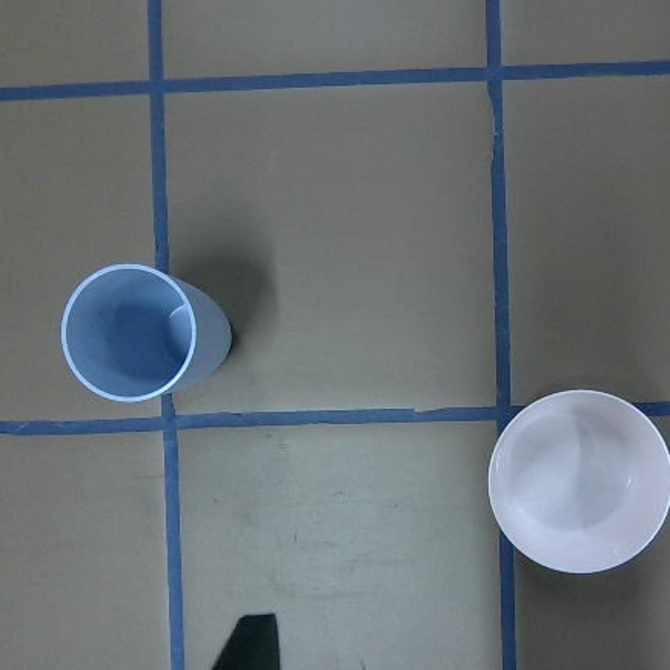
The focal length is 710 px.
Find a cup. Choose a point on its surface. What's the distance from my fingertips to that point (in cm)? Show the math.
Where the fingertips would meet: at (491, 627), depth ≈ 16.0 cm
Cup: at (143, 337), depth ≈ 49.2 cm
Ahead = object depth − fingertip depth = 49.2 − 16.0 = 33.2 cm
Right of the fingertips ≈ -21.4 cm
Down from the fingertips ≈ -8.1 cm
Distance = √(ahead² + right² + down²) = √(33.2² + (-21.4)² + (-8.1)²) = 40.3 cm
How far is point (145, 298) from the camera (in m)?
0.47
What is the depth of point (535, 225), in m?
0.50
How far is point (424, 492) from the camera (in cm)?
51.0
